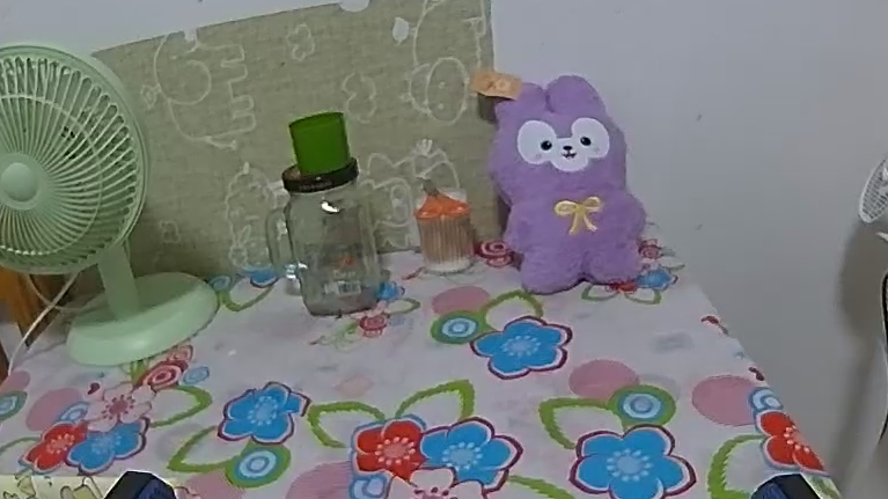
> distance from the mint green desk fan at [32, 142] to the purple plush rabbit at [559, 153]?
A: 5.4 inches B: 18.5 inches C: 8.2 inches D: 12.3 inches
B
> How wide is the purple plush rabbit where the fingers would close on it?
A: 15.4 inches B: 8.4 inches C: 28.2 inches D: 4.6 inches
D
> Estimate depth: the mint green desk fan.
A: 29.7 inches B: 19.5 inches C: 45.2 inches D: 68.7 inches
B
